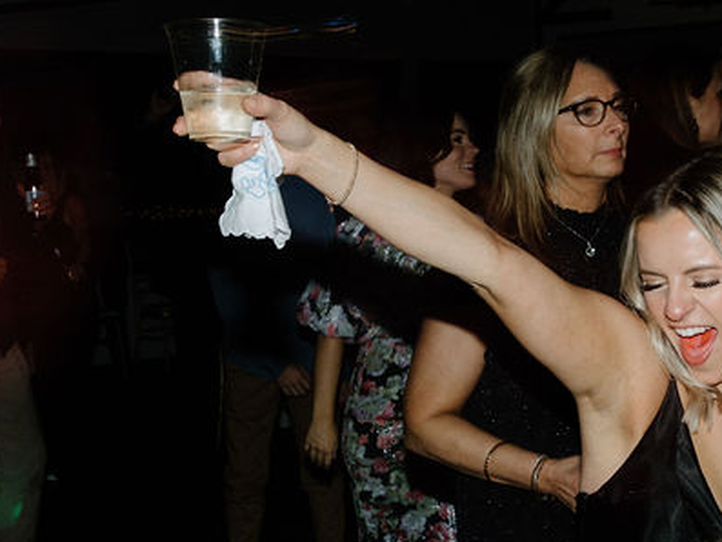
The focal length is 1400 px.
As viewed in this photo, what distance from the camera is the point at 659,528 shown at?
1.96 m

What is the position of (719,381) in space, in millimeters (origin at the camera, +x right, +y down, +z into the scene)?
(548, 168, 2096)

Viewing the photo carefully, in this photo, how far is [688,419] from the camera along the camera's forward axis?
2.07 metres

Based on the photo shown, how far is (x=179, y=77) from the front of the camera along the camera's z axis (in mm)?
1702

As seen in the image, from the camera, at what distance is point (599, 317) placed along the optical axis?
207 centimetres

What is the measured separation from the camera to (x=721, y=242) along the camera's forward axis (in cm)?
207

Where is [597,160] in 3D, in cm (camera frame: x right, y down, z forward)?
(49, -23, 290)

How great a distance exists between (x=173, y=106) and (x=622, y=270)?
383 cm

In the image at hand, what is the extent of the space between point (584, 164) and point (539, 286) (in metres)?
0.98

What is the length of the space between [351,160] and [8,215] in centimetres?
352

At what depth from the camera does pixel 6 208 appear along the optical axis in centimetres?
520

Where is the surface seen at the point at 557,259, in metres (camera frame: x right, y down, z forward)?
(0.39, -0.02, 2.80)

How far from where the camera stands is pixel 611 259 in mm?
2868

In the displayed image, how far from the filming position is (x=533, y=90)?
293 cm

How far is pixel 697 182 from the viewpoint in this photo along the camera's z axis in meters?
2.10
